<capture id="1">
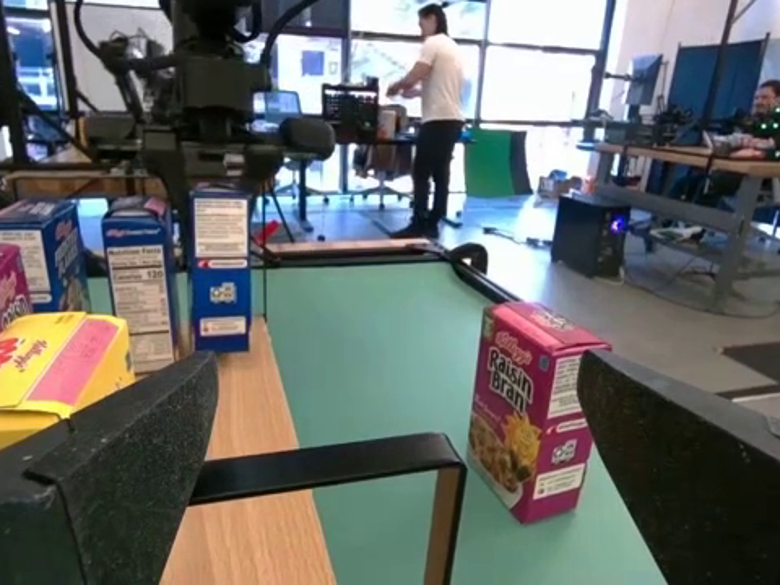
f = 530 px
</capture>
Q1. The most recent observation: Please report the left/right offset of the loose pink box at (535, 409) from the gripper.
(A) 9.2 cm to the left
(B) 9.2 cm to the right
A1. B

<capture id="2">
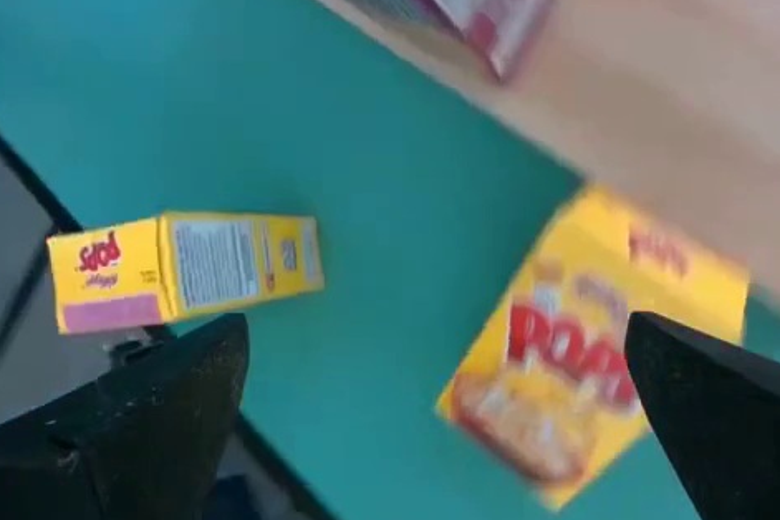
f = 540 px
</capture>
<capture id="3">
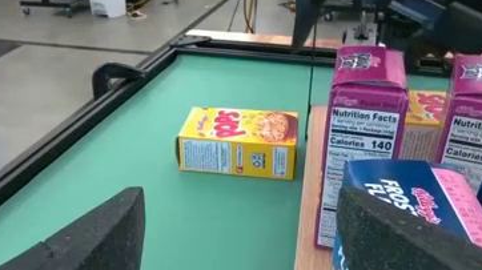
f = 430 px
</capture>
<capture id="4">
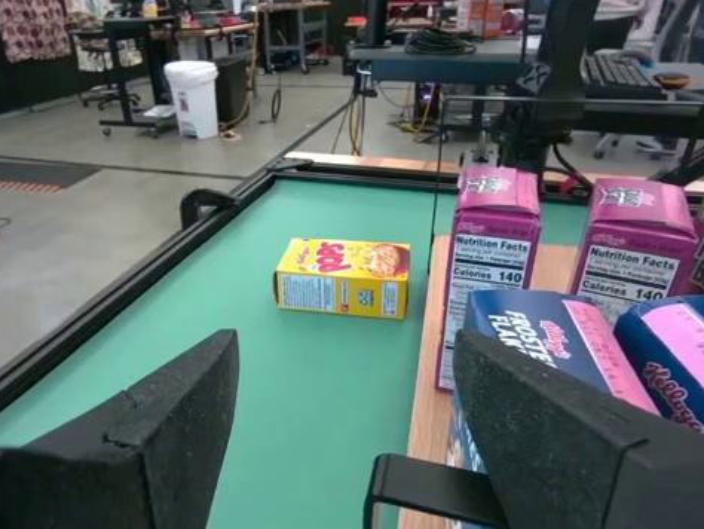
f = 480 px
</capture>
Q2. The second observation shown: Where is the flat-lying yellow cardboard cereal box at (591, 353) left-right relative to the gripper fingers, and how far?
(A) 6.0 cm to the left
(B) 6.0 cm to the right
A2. B

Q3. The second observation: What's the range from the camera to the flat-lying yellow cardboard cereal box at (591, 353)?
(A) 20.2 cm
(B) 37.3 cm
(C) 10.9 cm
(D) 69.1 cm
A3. A

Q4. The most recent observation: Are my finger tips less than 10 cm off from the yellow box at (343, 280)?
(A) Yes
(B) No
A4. B

